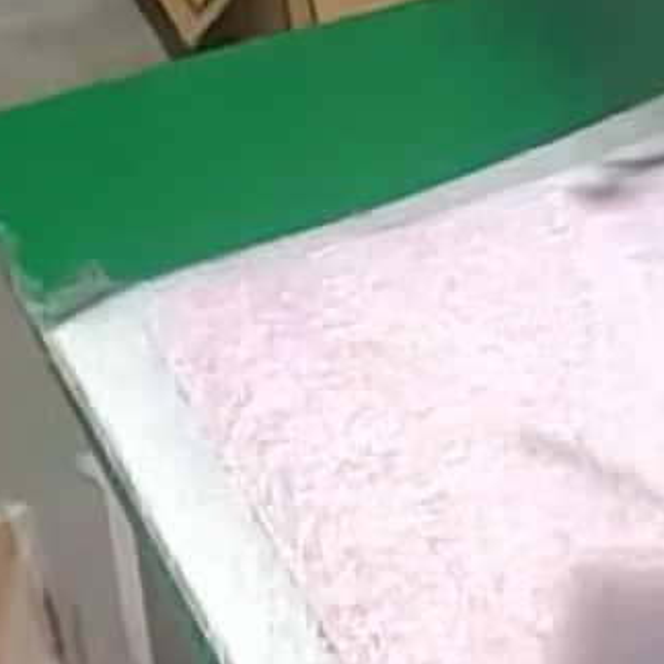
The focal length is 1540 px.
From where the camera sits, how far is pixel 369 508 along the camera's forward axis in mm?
441

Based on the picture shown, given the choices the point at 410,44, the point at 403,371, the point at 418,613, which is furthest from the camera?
the point at 410,44

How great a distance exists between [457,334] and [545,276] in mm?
41

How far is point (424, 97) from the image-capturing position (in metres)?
0.646

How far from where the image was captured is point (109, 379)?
488 millimetres

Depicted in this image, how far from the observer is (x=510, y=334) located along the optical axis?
0.494 meters

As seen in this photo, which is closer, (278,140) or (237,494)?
(237,494)

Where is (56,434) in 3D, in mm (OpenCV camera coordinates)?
(-264, 99, 1534)

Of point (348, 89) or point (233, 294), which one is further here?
point (348, 89)

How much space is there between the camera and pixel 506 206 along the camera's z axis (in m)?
0.535

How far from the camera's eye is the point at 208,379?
47.9cm

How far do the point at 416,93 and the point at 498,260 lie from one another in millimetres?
151

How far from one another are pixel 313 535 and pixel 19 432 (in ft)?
3.730

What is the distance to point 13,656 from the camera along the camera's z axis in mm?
949

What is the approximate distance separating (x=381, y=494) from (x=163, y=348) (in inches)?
3.53

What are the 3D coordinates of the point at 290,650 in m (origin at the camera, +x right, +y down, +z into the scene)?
(-0.011, 0.086, 0.422)

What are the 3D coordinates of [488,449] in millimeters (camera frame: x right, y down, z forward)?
(47, 35, 458)

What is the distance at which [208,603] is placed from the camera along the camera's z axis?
1.438ft

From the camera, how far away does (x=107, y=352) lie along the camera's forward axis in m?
0.494

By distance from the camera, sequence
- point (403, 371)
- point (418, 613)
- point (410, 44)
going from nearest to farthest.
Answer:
point (418, 613) → point (403, 371) → point (410, 44)

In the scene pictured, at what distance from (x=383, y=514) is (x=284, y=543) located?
0.094ft

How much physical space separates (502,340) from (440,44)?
0.640ft

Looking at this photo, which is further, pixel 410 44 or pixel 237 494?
pixel 410 44
